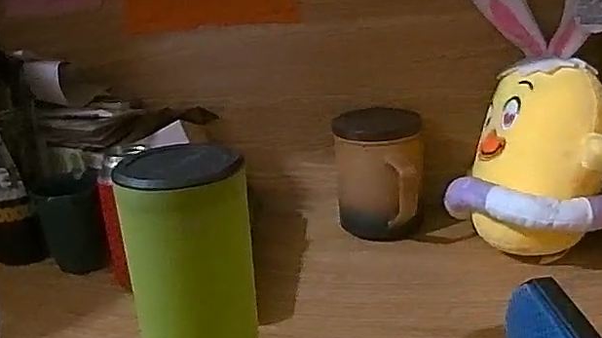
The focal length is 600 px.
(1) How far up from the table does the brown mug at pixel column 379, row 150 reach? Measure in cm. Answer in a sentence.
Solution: As it sits, the brown mug at pixel column 379, row 150 is 11.5 cm tall.
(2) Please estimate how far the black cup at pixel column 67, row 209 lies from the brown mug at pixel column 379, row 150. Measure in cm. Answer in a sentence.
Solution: distance from the black cup at pixel column 67, row 209 to the brown mug at pixel column 379, row 150 is roughly 29.4 cm
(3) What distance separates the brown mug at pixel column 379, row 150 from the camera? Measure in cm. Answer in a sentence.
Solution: The brown mug at pixel column 379, row 150 sits 54.7 cm from the camera.
